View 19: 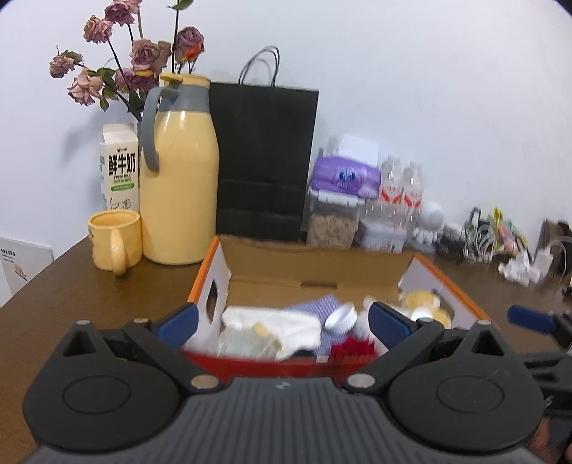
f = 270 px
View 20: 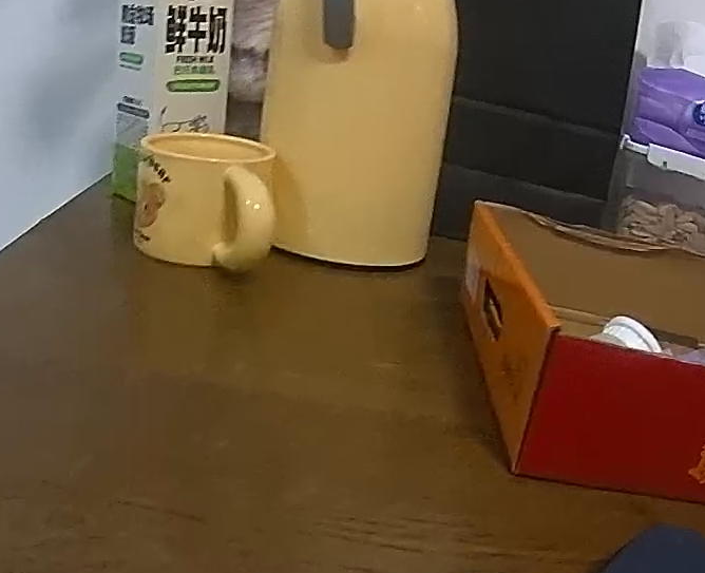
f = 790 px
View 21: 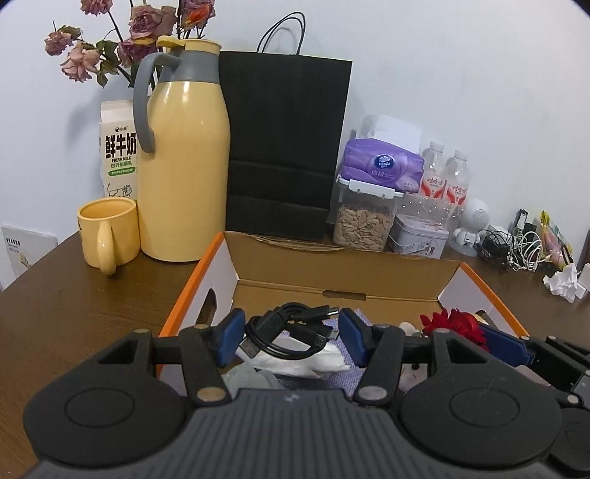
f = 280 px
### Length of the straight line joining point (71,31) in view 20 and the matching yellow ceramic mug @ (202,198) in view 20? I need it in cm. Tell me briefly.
I get 39.3 cm.

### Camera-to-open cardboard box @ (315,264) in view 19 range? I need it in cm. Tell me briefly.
It's about 41.0 cm away.

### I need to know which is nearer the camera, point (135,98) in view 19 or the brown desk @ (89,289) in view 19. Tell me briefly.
The brown desk @ (89,289) in view 19 is the nearer one.

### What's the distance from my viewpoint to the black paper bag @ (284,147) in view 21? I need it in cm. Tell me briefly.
Roughly 44.6 cm.

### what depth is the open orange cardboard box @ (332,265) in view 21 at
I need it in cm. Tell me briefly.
34.0 cm from the camera.

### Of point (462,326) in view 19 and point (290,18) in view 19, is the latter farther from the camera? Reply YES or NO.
YES.

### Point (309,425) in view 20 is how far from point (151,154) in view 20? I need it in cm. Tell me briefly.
Looks like 24.7 cm.

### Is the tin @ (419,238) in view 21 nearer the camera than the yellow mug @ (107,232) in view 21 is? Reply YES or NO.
NO.

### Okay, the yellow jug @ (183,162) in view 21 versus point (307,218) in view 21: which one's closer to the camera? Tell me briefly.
The yellow jug @ (183,162) in view 21 is the nearer one.

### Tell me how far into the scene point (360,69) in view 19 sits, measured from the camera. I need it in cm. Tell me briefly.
Point (360,69) in view 19 sits about 54.6 cm away.

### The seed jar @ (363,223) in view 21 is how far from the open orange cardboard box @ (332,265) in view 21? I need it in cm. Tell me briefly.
I get 16.5 cm.

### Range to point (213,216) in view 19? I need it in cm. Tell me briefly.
About 46.2 cm.

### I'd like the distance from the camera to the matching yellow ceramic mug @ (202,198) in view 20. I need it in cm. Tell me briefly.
Approximately 51.2 cm.

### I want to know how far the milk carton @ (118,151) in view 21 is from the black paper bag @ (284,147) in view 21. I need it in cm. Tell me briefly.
Approximately 29.2 cm.

